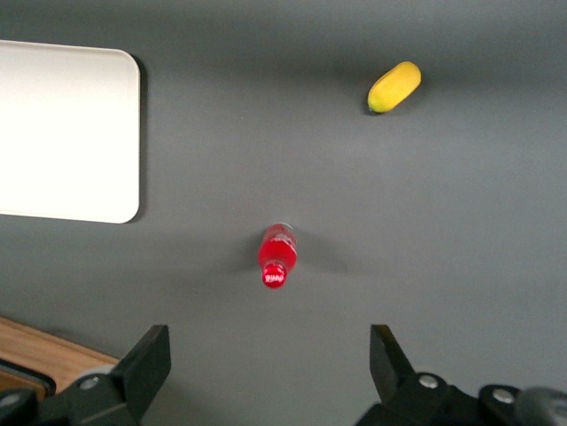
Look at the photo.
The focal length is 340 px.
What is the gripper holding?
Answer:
Nothing
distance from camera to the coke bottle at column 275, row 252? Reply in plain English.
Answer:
I'd estimate 0.425 metres.
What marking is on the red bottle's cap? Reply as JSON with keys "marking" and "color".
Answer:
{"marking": "lettering", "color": "white"}
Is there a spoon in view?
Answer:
No, there is no spoon in view.
